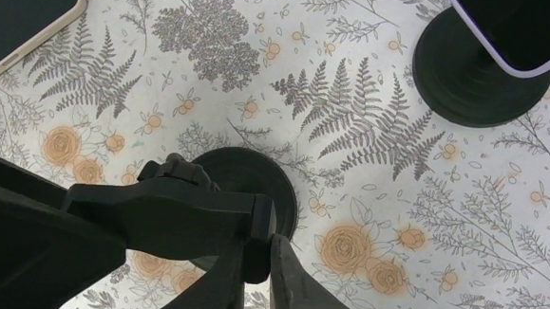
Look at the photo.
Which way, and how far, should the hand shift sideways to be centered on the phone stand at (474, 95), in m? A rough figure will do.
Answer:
Should be 0.18 meters to the right.
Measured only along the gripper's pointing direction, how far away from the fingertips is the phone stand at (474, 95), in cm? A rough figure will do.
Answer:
Close to 20 centimeters.
